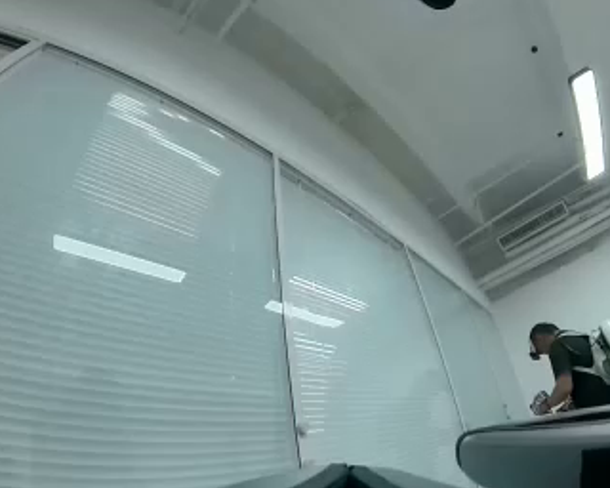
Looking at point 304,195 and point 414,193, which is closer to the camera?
point 304,195

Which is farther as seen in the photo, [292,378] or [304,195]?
[304,195]

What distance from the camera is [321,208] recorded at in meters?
1.417

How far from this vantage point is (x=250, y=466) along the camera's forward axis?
1.651 ft

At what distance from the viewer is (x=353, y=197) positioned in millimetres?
1751

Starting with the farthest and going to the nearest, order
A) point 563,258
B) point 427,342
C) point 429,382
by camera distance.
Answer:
point 563,258 → point 427,342 → point 429,382

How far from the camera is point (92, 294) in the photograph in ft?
1.768

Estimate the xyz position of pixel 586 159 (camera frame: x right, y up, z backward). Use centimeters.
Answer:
(267.8, 106.5, -216.5)

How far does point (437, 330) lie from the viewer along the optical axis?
153.1cm

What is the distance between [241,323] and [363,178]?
162.2cm

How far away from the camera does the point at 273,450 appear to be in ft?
1.826

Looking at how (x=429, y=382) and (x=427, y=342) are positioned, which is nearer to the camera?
(x=429, y=382)

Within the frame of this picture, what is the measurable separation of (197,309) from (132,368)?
213 mm

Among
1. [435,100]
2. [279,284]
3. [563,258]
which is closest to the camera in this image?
[279,284]

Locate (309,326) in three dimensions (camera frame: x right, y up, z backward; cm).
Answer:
(1.2, -25.8, -88.3)

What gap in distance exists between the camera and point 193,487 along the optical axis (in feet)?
1.354

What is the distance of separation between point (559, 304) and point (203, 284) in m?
3.619

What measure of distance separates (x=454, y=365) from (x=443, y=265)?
43.88 inches

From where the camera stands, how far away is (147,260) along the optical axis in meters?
0.673

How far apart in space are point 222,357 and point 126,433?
273 millimetres

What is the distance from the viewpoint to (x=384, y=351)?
1064mm

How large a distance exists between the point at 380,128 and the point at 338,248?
5.265 feet

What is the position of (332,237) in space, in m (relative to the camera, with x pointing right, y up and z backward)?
(0.124, 0.032, -1.334)
